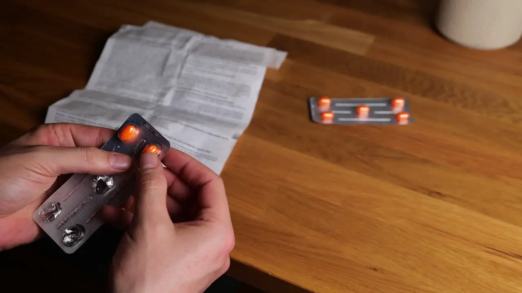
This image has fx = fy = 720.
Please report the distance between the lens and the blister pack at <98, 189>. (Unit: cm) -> about 48.1 centimeters
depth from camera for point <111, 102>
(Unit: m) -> about 0.596 meters
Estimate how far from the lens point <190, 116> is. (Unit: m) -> about 0.582 meters
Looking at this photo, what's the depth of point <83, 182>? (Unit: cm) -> about 47.8 centimeters
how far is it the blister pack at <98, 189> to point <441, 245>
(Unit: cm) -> about 23.2 centimeters
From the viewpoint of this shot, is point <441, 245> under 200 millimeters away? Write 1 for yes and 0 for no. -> 0
